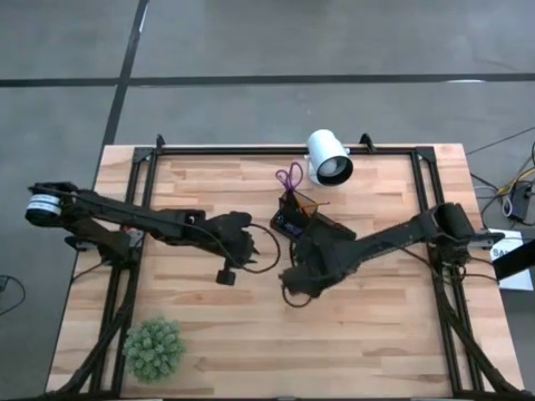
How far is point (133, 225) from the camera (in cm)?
73.0
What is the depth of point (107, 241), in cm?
87.1
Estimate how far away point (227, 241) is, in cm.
84.4
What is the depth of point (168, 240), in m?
0.76
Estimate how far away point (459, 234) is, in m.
0.67
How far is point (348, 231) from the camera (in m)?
0.84
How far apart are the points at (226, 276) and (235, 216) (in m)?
0.16
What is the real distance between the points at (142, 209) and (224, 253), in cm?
21.5
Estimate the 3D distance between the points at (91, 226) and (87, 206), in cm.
16.1
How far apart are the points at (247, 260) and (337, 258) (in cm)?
30.4
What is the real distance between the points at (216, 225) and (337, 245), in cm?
25.5
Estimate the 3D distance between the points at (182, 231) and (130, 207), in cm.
11.5
